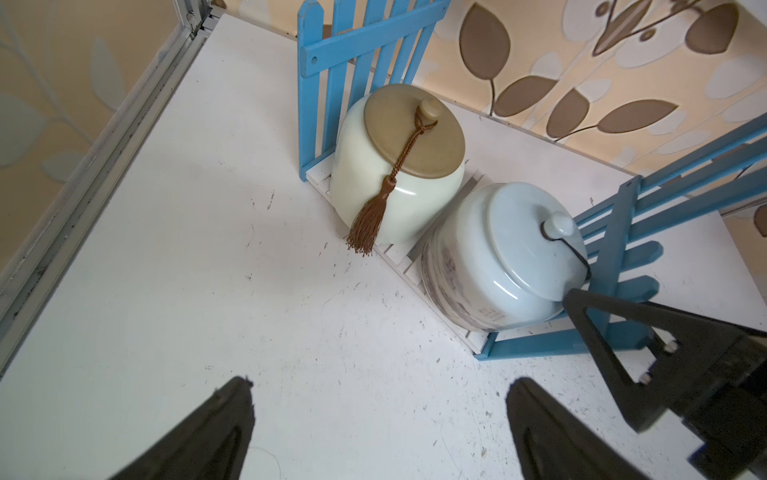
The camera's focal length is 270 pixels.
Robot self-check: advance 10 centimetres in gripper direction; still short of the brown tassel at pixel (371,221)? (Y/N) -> Y
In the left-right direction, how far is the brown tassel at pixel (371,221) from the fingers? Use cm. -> left by 1.0 centimetres
